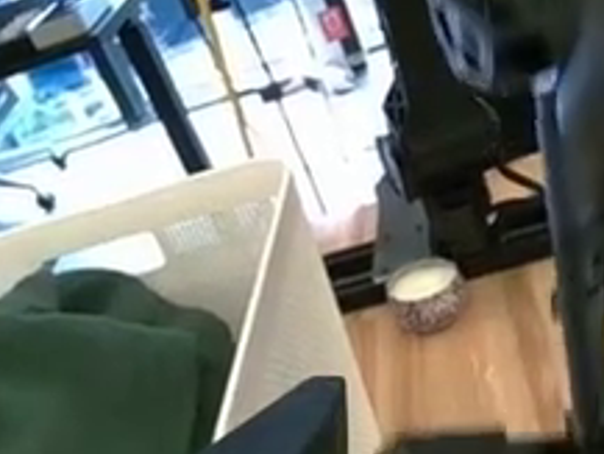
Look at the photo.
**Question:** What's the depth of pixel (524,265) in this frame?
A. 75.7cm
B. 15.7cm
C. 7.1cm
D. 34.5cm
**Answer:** A

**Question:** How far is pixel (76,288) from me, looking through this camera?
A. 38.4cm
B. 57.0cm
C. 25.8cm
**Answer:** B

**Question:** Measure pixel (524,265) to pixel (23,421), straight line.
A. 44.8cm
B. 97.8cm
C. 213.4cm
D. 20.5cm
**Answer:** A

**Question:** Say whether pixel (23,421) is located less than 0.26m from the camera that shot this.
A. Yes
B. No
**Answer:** B

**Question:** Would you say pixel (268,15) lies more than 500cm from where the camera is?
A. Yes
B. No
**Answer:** B

